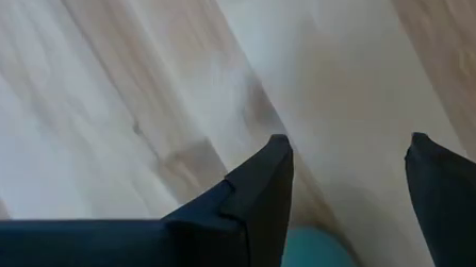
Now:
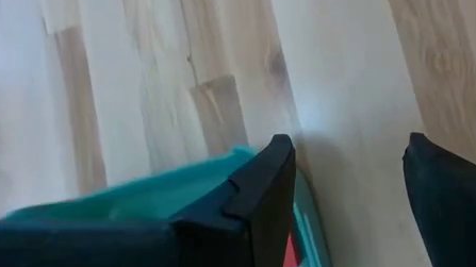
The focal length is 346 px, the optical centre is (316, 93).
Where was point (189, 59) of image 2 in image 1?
[135, 129]
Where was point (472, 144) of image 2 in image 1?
out of view
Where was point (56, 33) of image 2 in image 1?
out of view
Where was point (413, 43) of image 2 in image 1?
[430, 47]
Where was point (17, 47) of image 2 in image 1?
out of view
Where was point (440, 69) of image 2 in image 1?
[467, 74]
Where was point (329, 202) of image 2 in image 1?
[368, 255]
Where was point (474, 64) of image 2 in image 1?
out of view
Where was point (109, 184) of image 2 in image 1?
out of view
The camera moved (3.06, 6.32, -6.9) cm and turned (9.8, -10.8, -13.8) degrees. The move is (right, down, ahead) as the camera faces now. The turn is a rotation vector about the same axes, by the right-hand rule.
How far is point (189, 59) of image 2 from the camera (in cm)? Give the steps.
Match in image 1: (135, 129)
Lens distortion: small
With the camera's turn undone = (135, 129) rotated by (-9.8, 10.8, 13.8) degrees = (198, 150)
Parallax in y = 150 - 59 = 91 px
Pixels from centre = 150 - 93 = 57 px
Depth = (focal length * move down - pixels from centre * move ahead) / parallax = (346 * 6.32 - 57 * (-6.9)) / 91 = (2186.72 - (-393.3)) / 91 = 2580.02 / 91 = 28.4 cm
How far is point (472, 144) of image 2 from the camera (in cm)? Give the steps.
Match in image 1: out of view, so can't triangulate
Estimated depth ≈ 23.7 cm
